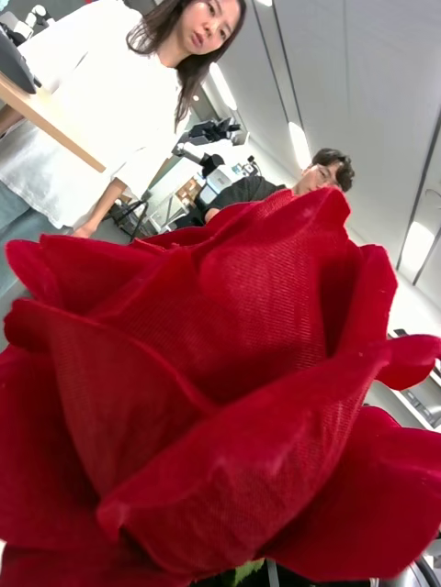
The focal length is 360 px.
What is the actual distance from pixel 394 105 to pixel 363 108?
1.323 ft

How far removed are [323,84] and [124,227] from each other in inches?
118.78

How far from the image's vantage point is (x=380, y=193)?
420.5cm

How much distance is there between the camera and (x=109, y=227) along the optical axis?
15.391ft

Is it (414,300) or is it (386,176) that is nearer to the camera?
(386,176)

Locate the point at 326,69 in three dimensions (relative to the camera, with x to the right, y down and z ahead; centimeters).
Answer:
(106.6, -222.4, 352.2)

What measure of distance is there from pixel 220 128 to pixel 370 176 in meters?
2.815

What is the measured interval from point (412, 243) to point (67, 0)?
4.525 m

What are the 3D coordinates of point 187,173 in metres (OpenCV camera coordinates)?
(-0.462, -1.811, 5.419)

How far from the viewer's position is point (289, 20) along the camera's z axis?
3514 mm

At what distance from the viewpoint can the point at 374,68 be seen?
303.2 centimetres

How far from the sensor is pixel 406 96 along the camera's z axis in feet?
9.710

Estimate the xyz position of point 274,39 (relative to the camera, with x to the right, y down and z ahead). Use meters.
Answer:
(0.606, -2.777, 3.886)

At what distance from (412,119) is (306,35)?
4.450 feet

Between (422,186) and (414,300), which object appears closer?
(422,186)

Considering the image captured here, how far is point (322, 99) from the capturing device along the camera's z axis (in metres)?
3.901

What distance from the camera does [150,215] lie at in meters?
5.262

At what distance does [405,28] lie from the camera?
257.8 cm

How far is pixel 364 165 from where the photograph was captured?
13.490ft

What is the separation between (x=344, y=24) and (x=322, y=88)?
0.792 meters
